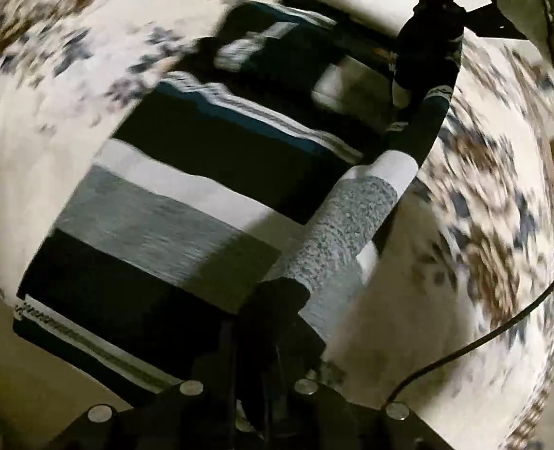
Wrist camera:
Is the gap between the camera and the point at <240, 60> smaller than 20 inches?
Yes.
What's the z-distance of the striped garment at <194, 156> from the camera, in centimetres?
I'd estimate 24.6 centimetres.
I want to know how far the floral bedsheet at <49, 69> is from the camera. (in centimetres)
The floral bedsheet at <49, 69> sits about 25.6 centimetres away.
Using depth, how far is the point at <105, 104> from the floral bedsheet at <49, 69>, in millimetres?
Estimated: 134 millimetres.
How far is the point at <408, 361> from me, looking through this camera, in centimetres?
Depth: 24.4 centimetres.
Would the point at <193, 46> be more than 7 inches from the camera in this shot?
Yes.
